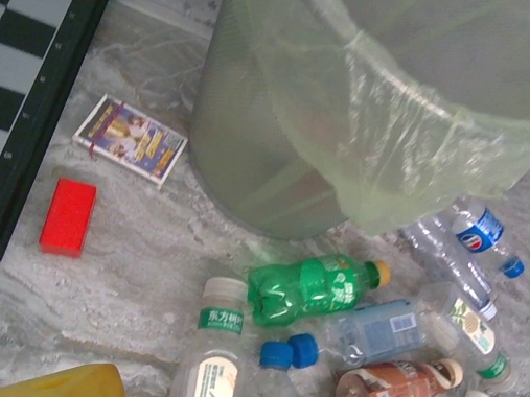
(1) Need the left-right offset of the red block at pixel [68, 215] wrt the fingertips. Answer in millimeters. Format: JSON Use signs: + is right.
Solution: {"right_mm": -214}
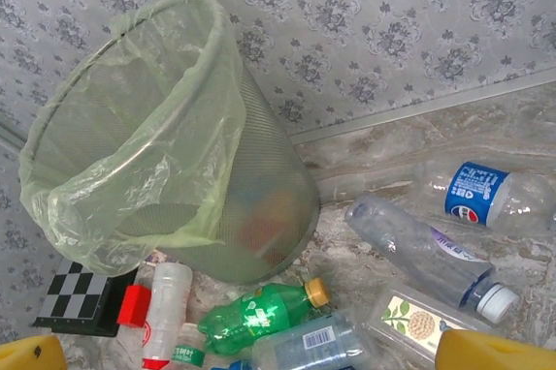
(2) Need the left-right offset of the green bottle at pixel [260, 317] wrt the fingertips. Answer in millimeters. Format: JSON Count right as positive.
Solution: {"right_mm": 15}
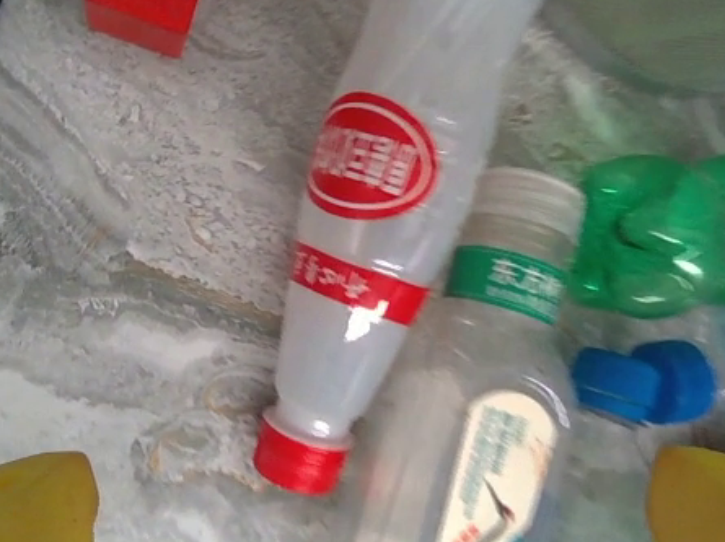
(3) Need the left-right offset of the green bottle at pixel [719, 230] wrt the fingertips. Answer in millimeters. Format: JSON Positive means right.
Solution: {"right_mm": 124}
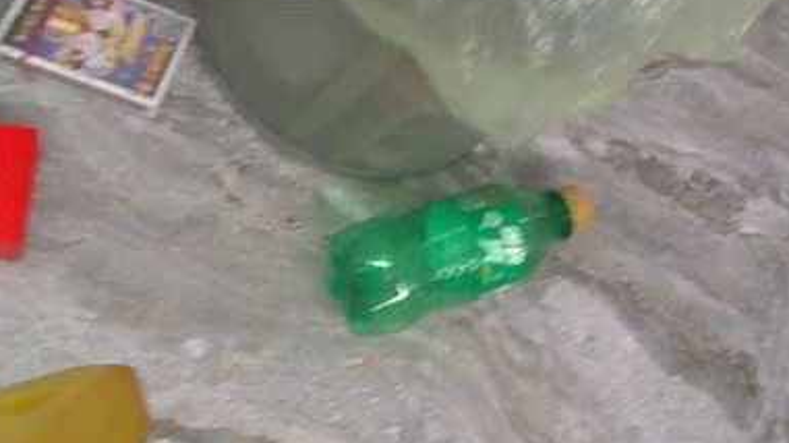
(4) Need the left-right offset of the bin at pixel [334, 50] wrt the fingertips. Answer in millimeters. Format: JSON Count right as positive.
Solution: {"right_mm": -72}
